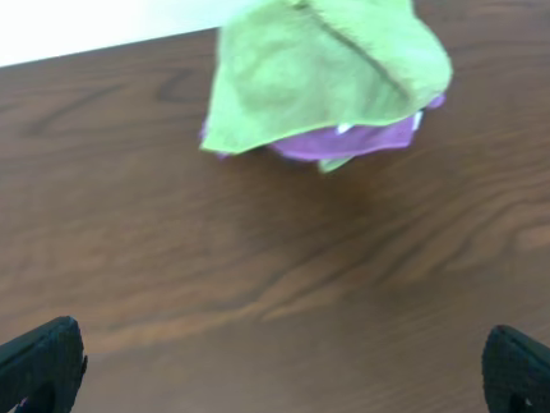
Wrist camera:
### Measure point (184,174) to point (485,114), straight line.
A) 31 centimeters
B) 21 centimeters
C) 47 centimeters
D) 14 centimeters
A

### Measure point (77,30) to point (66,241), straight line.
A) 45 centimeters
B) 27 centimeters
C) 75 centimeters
B

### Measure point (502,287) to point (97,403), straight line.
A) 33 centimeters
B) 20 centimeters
A

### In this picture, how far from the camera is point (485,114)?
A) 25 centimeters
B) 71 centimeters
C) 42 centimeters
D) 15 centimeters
C

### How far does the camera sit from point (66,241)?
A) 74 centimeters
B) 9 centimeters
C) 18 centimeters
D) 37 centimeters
D

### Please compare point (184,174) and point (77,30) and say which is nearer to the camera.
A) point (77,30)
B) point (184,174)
B

